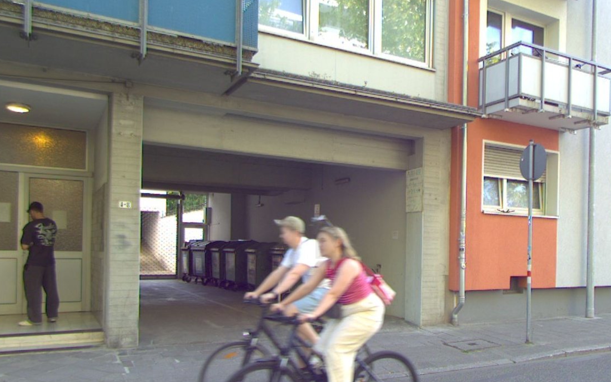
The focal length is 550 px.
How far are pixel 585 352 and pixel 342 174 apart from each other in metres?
6.65

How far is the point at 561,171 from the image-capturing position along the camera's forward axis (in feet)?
37.2

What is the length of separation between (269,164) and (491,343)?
782 cm

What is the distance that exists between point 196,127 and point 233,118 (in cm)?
61

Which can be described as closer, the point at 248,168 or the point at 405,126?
the point at 405,126

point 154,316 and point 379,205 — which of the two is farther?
point 379,205

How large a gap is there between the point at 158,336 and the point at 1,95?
153 inches

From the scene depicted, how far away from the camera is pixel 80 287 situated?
9784 millimetres

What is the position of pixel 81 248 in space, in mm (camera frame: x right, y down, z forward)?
(-3840, 977, 9879)

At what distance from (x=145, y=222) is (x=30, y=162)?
1018 inches

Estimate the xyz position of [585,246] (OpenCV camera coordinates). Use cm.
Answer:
(605, 113, 1120)

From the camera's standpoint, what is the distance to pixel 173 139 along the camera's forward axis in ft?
28.5

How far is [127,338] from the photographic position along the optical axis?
765cm

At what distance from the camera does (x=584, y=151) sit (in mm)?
11611

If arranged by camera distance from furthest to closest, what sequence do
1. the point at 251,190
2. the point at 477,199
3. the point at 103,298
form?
the point at 251,190, the point at 477,199, the point at 103,298

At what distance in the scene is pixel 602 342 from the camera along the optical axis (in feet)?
27.4

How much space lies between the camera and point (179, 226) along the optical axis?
2180 cm

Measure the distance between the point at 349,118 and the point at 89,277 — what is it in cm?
525

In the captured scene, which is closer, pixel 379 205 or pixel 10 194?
pixel 10 194

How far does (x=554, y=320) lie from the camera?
400 inches

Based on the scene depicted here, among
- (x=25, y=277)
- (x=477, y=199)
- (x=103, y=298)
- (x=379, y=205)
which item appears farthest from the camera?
(x=379, y=205)

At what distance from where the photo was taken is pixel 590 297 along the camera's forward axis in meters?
11.8

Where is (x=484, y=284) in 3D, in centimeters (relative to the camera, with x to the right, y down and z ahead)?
(348, 172, 1022)
